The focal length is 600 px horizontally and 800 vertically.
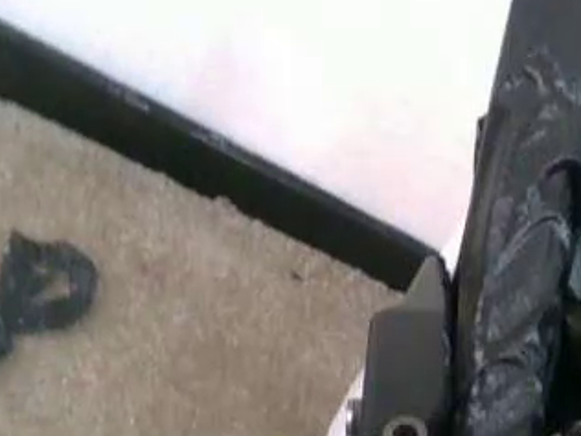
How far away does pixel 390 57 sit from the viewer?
1.440ft

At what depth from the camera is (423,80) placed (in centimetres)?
44.1

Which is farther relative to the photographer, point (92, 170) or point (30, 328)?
point (92, 170)

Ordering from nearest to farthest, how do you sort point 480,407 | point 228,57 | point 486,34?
point 480,407 < point 486,34 < point 228,57

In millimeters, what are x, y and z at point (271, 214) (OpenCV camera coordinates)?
(-14, -2, 542)

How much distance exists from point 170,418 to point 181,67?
0.655 feet

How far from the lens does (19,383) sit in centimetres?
42.7

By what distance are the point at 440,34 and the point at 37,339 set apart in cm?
32.1

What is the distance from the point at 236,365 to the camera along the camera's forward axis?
0.475m

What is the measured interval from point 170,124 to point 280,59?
10.7 centimetres

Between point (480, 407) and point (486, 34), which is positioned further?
point (486, 34)

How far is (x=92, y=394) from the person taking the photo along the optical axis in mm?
435

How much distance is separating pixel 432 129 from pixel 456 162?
0.031 metres

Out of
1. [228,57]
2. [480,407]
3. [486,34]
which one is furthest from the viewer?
[228,57]

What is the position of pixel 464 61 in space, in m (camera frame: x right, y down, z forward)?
(0.126, -0.085, 0.424)

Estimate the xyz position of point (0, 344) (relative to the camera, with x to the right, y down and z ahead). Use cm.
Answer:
(-18.8, 6.5, 43.3)

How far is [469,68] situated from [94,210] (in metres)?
0.302

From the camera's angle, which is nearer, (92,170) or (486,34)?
(486,34)

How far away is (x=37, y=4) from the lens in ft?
1.621

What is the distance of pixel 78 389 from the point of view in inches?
17.11

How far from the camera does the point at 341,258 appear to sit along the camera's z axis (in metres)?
0.550

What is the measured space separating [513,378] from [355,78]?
0.376m

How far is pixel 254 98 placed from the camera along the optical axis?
489mm
